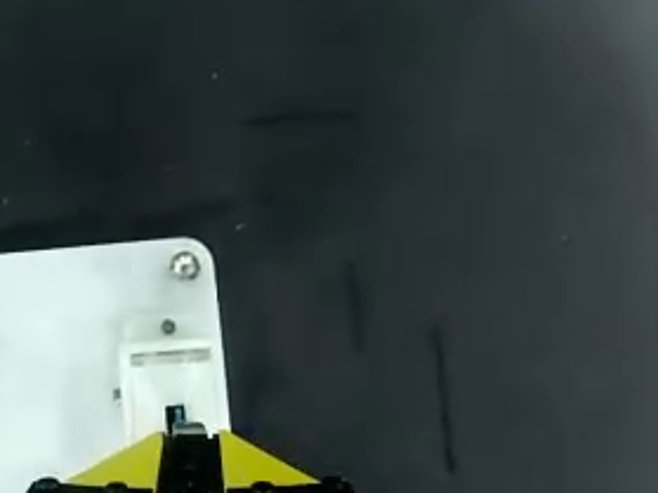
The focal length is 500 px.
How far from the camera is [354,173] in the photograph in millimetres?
191

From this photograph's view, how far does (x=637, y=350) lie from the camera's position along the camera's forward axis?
221 mm

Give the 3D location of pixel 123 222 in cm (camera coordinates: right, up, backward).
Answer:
(-7.0, 0.8, -16.1)

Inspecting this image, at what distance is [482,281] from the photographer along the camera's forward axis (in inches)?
7.79

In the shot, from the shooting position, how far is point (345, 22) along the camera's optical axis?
0.209m

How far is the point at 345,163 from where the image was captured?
19.1 cm

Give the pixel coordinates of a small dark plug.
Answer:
(178, 418)

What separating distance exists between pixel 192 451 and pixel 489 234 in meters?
0.153

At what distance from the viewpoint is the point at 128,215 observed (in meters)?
0.162

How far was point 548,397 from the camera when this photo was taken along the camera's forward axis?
19.7cm

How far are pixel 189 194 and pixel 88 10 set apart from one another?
0.096 m

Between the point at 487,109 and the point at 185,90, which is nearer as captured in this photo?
the point at 185,90

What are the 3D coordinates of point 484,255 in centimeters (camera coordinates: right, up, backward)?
(6.5, -0.4, -20.1)

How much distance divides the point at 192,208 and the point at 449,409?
0.122m

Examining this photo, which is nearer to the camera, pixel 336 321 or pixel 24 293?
pixel 24 293

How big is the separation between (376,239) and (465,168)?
56 mm

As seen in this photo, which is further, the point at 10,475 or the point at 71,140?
the point at 71,140

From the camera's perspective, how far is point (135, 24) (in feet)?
0.592
